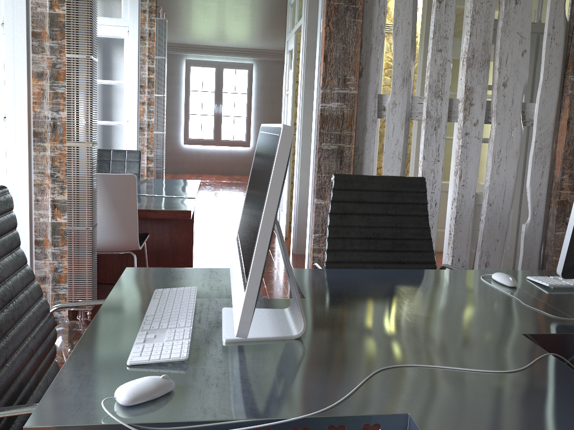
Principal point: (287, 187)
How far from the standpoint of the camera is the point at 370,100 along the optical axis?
2421mm

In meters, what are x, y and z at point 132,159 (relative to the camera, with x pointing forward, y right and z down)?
(4.83, -1.50, -0.27)

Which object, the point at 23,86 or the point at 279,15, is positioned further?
the point at 279,15

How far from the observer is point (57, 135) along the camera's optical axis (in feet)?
7.53

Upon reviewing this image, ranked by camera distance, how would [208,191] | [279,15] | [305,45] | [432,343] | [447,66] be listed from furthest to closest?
1. [208,191]
2. [279,15]
3. [305,45]
4. [447,66]
5. [432,343]

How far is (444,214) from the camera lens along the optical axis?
5.10 meters

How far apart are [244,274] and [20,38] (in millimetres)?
1857

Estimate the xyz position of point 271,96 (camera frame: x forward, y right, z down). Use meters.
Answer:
(12.00, -0.39, -2.21)

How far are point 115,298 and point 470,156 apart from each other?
1.89 m

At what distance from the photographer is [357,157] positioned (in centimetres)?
245

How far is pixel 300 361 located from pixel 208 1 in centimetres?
716

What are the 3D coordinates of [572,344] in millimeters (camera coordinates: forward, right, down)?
(1245, 715, 395)

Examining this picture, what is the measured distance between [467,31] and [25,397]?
2.35 m

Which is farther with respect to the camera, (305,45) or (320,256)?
(305,45)

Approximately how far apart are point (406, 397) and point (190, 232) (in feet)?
9.31

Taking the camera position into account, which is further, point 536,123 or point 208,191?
point 208,191

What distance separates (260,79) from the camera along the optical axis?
1192 cm

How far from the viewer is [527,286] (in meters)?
1.62

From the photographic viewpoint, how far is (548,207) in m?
2.64

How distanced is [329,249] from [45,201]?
135 centimetres

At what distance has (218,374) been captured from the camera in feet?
3.13

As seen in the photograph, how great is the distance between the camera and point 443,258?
4244 millimetres

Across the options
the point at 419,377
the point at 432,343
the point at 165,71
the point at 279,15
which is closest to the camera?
the point at 419,377
